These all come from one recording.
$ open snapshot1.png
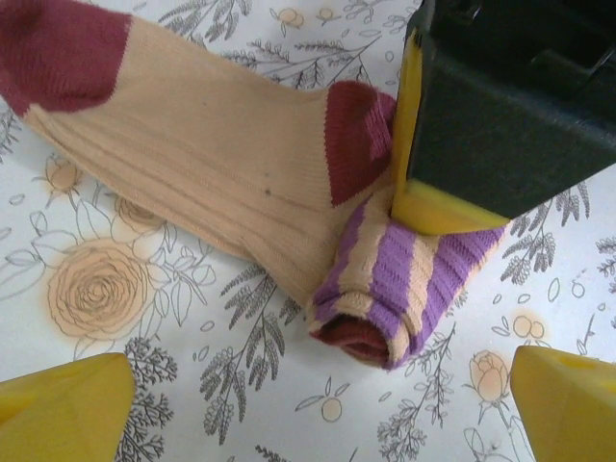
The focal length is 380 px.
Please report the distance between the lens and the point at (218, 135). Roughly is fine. around 0.16 m
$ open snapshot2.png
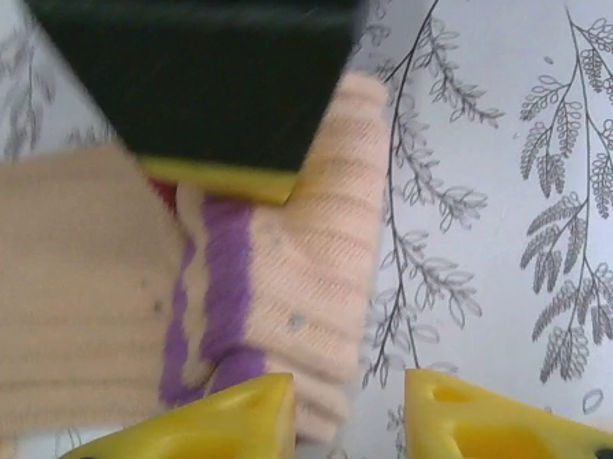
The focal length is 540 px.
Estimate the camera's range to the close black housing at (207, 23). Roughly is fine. around 0.08 m
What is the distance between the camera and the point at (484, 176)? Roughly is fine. around 0.15 m
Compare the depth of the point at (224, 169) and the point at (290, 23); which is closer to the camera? the point at (290, 23)
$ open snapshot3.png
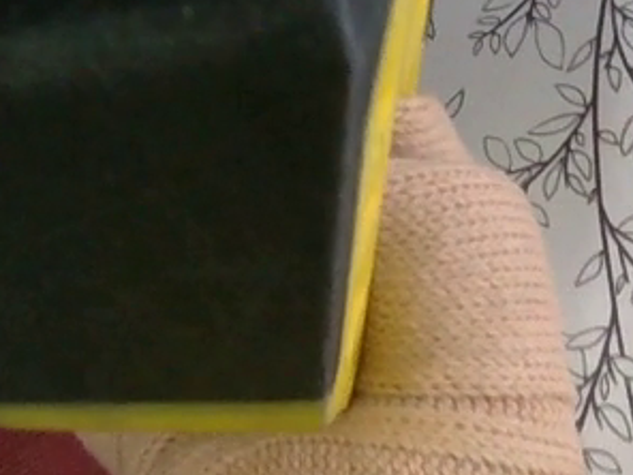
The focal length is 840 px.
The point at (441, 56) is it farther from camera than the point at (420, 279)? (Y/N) Y
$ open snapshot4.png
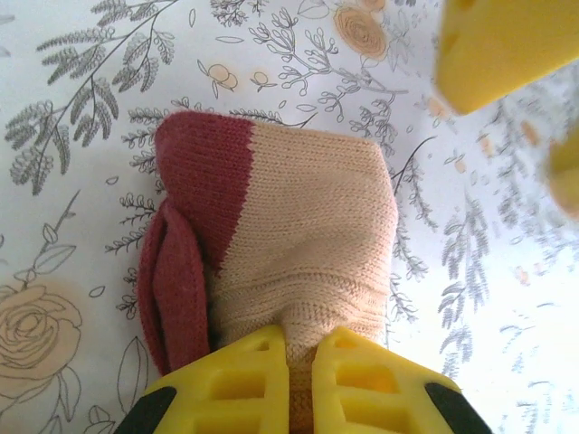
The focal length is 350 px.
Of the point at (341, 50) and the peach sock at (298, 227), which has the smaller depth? the peach sock at (298, 227)
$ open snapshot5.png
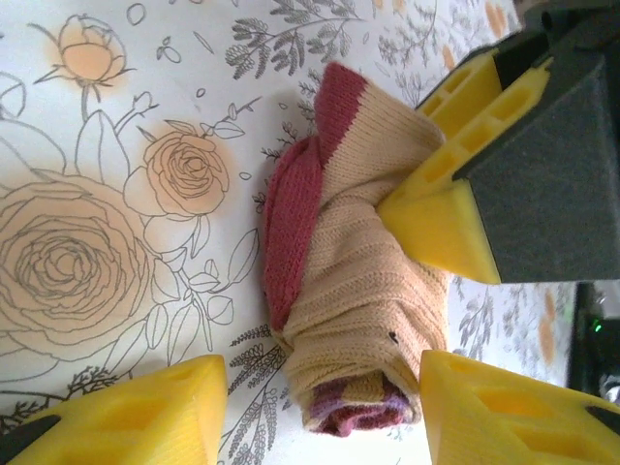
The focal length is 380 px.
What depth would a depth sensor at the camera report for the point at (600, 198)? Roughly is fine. around 0.09 m
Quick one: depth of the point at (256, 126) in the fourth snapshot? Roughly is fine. around 0.09 m
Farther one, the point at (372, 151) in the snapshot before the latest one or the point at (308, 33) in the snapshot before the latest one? the point at (308, 33) in the snapshot before the latest one
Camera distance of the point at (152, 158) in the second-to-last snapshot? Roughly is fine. around 0.13 m
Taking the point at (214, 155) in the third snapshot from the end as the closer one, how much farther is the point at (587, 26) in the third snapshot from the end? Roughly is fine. around 0.08 m
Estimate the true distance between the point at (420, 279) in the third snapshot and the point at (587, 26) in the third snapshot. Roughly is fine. around 0.06 m
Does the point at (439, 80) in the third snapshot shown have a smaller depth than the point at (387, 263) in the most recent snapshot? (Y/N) N
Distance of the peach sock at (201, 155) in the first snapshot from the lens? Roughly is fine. around 0.16 m
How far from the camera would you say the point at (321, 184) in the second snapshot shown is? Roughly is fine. around 0.13 m
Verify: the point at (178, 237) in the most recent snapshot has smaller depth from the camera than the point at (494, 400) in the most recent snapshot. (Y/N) N
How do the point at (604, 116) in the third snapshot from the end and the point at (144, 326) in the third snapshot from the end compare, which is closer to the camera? the point at (144, 326) in the third snapshot from the end
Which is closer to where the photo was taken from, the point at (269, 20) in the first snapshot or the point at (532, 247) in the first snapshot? the point at (532, 247) in the first snapshot
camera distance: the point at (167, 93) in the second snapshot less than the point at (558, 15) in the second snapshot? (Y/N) Y
